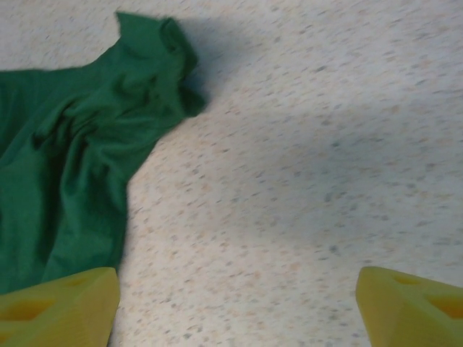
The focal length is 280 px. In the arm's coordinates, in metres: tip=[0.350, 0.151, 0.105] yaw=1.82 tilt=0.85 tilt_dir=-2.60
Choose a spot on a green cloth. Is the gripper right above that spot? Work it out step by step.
Green cloth: at (81, 128)
Where the gripper would land: (282, 279)
Offset right in the image ~ -0.156 m
Offset up in the image ~ 0.120 m
Image right, in the arm's axes = (cos(yaw), sin(yaw)) = (cos(1.82), sin(1.82)) = (-0.247, 0.969)
Image up, in the arm's axes = (-sin(yaw), cos(yaw)) = (-0.969, -0.247)
Move = offset right * image right + offset up * image up = -0.156 * (-0.247, 0.969) + 0.120 * (-0.969, -0.247) = (-0.078, -0.181) m
Target = tip + move = (0.350, 0.151) + (-0.078, -0.181) = (0.272, -0.030) m
Length of the move = sqrt((-0.078)**2 + (-0.181)**2) = 0.197 m
Lined up (within 0.02 m)? 0.197 >= 0.02, so no
